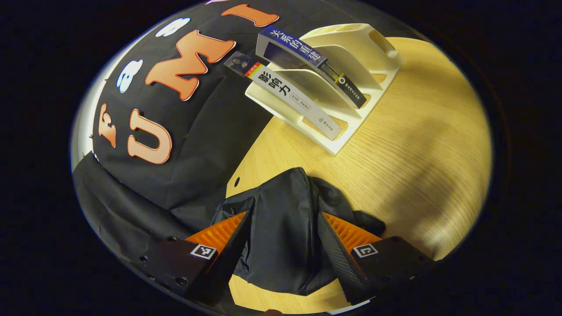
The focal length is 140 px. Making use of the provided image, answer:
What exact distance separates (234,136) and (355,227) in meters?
0.693

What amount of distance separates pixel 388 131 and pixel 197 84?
680 millimetres

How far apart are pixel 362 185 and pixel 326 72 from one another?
0.209 meters

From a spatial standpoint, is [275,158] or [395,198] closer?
[395,198]

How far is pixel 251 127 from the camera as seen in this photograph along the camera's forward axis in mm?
687

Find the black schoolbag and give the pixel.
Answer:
(283, 237)

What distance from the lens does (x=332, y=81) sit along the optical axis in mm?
186

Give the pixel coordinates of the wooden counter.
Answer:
(412, 145)

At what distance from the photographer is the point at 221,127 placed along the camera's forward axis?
634mm

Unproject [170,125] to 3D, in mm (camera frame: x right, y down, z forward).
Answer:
(-548, -198, 521)

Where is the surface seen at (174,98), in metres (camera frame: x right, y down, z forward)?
(-0.482, -0.324, 0.440)

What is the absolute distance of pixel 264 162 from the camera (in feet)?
1.626

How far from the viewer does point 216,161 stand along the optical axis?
2.412ft

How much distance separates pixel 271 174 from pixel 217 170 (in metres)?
0.507

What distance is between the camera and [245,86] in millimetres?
549

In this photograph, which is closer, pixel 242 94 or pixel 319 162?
pixel 319 162

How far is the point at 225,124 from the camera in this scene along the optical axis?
63.3cm

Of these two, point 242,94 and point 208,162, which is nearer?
point 242,94

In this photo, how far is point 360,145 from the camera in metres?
0.208
